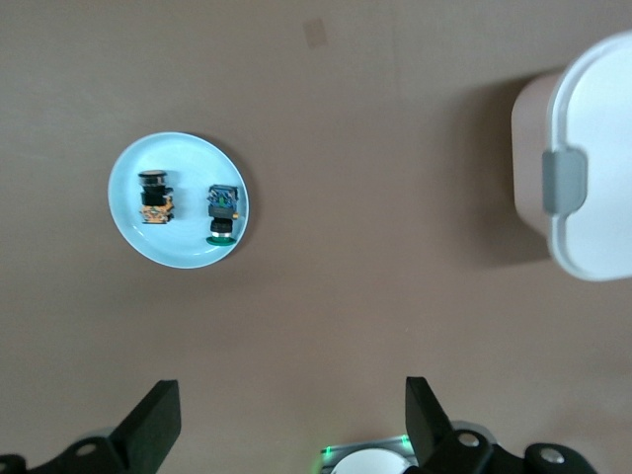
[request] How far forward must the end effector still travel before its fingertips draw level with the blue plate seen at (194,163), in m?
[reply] 0.354
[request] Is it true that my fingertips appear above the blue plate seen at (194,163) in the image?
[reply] no
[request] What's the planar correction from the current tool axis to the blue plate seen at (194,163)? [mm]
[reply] left by 156, up by 134
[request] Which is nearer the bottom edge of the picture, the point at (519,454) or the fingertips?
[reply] the point at (519,454)
